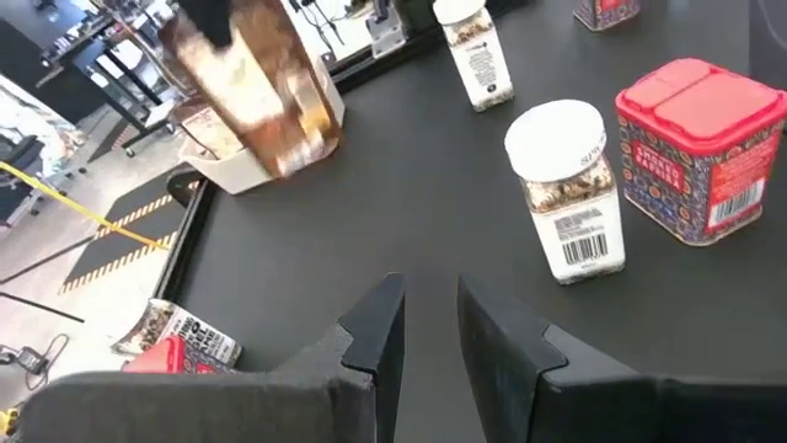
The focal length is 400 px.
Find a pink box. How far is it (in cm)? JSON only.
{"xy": [701, 147], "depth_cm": 18.0}
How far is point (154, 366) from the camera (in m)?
0.252
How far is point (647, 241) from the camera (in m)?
0.245
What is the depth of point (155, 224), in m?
2.773
